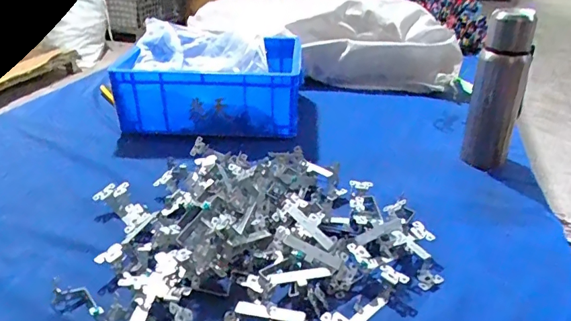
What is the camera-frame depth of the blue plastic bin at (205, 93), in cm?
89.5
